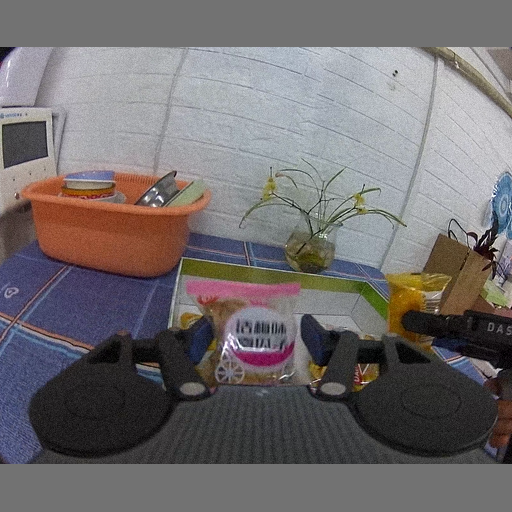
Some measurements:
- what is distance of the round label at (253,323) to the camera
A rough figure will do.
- 13 centimeters
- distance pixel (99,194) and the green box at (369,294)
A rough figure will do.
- 47 centimeters
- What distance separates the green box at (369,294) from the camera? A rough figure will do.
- 34 centimeters
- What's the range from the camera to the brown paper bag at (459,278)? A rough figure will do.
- 54 centimeters
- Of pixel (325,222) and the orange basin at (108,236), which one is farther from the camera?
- Pixel (325,222)
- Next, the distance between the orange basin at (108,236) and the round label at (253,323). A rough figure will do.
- 25 centimeters
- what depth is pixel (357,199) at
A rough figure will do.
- 44 centimeters
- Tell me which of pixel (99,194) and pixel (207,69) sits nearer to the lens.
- Pixel (99,194)
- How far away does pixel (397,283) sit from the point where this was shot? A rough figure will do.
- 19 centimeters
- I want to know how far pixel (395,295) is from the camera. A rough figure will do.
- 20 centimeters
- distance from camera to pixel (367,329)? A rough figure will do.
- 32 centimeters
